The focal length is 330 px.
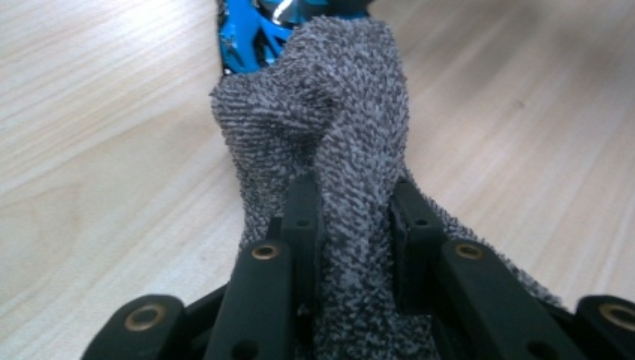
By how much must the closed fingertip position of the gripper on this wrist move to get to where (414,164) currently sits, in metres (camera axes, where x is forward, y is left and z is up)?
(0.030, -0.033, 0.015)

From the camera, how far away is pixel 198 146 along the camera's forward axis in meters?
0.135

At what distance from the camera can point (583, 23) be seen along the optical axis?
0.196 metres

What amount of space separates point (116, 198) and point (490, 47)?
7.81 inches

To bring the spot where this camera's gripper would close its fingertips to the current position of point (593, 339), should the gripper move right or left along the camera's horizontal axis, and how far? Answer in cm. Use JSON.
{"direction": "right", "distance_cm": 3.5}

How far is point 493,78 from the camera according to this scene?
170mm

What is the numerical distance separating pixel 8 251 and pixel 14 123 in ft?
0.173

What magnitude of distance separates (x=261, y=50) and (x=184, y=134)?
47mm

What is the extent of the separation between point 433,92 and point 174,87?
0.123 m

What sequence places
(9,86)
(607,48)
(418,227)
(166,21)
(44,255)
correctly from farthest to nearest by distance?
(607,48) → (166,21) → (9,86) → (44,255) → (418,227)

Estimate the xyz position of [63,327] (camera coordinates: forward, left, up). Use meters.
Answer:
(0.105, 0.082, -0.048)

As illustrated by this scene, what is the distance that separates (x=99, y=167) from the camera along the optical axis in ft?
0.417

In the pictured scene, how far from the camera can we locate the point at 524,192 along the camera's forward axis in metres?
0.144

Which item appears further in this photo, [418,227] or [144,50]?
[144,50]

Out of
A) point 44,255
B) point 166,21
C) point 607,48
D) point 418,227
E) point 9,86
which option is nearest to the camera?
point 418,227

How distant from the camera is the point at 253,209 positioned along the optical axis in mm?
109

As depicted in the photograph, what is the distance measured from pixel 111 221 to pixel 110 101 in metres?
0.054

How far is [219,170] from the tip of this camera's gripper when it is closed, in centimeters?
5.4

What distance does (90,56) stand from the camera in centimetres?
14.7

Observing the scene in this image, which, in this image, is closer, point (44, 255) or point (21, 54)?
point (44, 255)

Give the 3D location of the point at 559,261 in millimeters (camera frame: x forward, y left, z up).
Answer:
(133, -100, -34)

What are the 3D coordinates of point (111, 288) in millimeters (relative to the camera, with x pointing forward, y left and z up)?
(111, 71, -37)

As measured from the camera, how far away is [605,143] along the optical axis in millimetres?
160

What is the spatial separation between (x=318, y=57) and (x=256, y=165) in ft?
0.118

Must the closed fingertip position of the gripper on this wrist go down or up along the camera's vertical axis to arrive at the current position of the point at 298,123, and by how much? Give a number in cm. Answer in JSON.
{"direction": "up", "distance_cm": 2.3}

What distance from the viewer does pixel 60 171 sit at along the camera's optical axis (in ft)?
0.408

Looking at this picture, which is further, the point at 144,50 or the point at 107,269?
the point at 144,50
